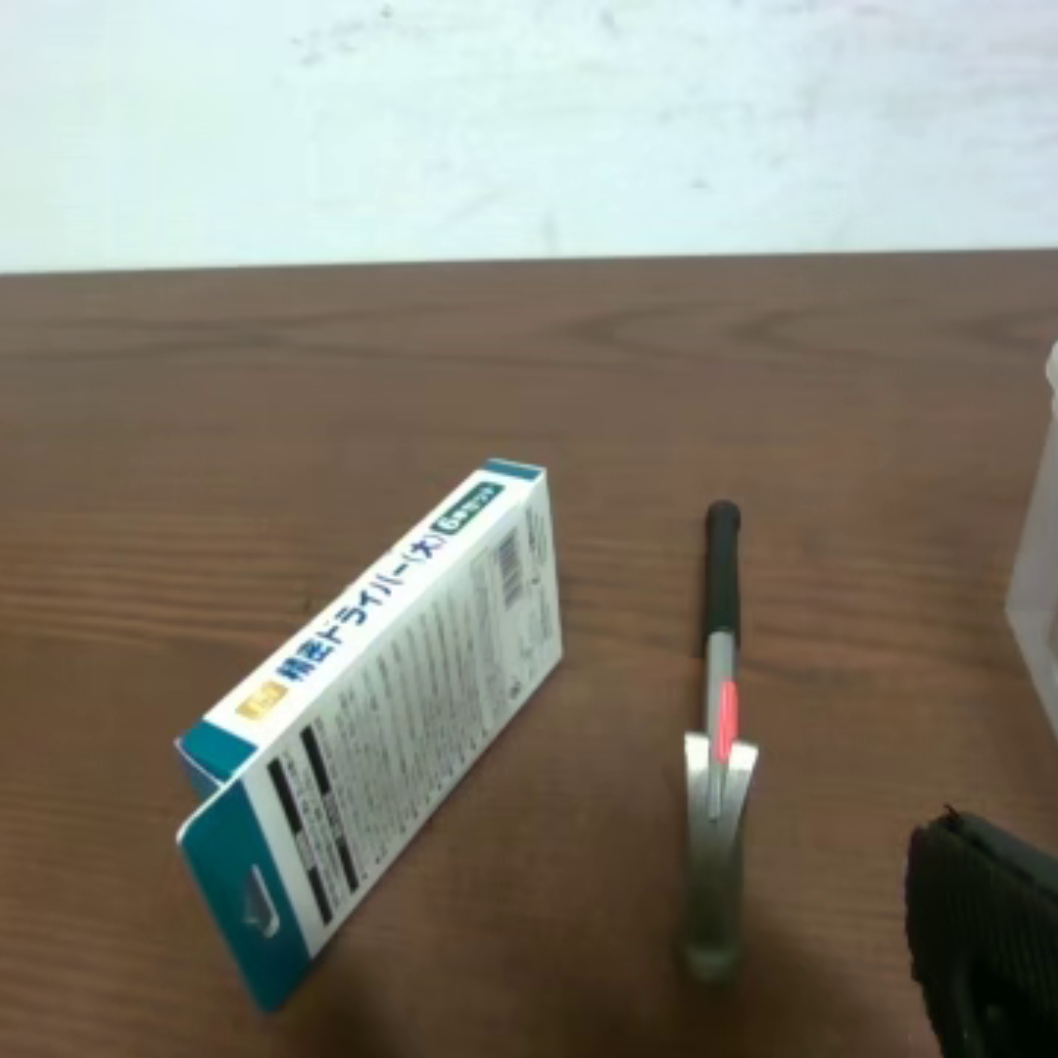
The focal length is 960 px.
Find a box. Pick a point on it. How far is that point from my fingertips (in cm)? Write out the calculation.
Where the fingertips would meet: at (424, 868), depth ≈ 9.5 cm
Box: at (330, 750), depth ≈ 23.0 cm
Ahead = object depth − fingertip depth = 23.0 − 9.5 = 13.5 cm
Right of the fingertips ≈ -2.4 cm
Down from the fingertips ≈ 1.9 cm
Distance = √(ahead² + right² + down²) = √(13.5² + (-2.4)² + 1.9²) = 13.8 cm
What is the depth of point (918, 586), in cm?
34.3
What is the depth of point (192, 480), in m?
0.440
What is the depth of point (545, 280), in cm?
57.9
